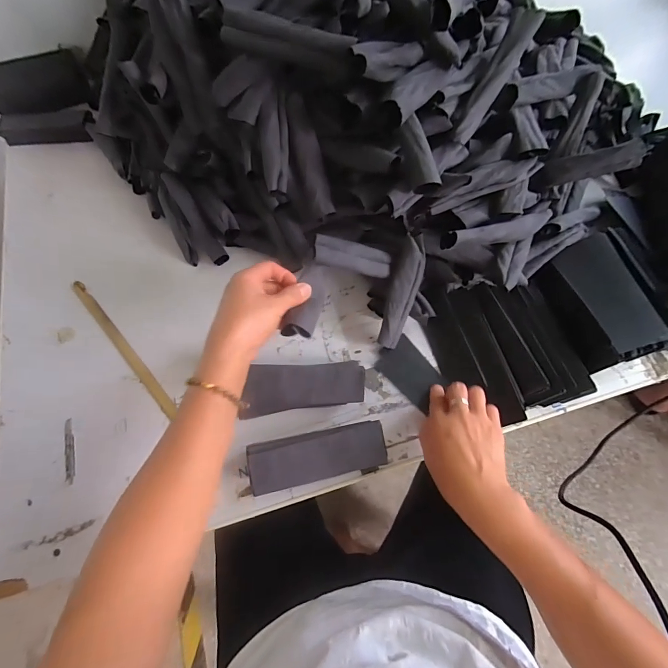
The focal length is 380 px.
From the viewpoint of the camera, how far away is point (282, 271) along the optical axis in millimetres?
421

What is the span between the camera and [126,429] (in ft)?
1.58

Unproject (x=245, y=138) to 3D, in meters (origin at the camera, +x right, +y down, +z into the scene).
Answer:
(-0.110, -0.243, 0.475)

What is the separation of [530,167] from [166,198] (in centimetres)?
50.6

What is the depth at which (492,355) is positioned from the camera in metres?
0.47

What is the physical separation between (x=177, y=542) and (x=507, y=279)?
42.6 cm

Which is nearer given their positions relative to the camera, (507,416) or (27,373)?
(507,416)

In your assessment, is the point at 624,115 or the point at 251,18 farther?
the point at 624,115

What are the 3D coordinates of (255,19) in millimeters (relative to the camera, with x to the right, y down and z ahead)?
(-84, -335, 406)

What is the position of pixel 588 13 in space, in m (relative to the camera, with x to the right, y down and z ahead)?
(0.570, -0.717, 0.854)

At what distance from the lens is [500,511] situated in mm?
359

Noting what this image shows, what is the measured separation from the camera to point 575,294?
476 mm

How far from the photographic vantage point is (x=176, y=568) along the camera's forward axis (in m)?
0.30

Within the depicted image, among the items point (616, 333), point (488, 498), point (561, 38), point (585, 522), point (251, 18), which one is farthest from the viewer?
point (585, 522)

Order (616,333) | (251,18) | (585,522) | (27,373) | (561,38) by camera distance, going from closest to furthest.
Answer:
1. (251,18)
2. (616,333)
3. (27,373)
4. (561,38)
5. (585,522)

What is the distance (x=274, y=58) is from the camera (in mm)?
431

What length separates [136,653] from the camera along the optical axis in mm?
261

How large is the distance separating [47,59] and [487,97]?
0.77 metres

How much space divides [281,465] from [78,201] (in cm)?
53.4

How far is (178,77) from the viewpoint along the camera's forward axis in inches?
18.64

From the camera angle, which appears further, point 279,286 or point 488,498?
point 279,286

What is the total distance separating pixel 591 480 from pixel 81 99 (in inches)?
62.51

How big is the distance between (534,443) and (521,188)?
97.4cm
